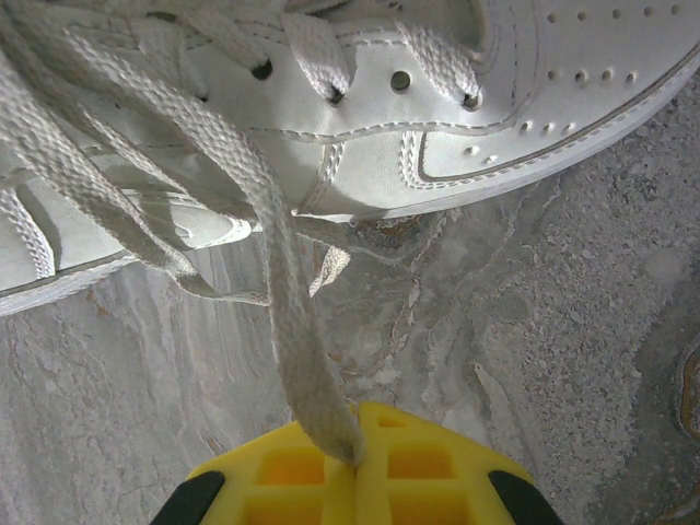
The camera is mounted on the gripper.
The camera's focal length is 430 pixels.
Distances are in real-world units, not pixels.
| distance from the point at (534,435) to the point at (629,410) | 3.5cm. |
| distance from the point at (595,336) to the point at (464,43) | 11.9cm. |
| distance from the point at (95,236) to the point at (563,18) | 10.8cm. |
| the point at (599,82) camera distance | 9.5cm. |
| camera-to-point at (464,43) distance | 8.2cm. |
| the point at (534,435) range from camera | 15.7cm. |
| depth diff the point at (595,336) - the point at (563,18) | 6.4cm. |
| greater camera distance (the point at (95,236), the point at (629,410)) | The point at (629,410). |
